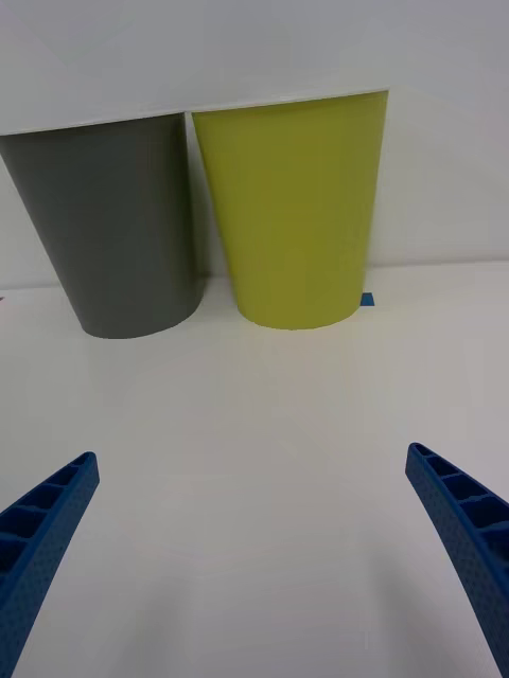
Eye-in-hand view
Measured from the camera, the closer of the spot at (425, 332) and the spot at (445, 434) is the spot at (445, 434).
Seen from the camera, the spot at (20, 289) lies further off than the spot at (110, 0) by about 21.2 cm.
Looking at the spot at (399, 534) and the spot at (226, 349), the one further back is the spot at (226, 349).
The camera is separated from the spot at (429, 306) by 49.2 cm.
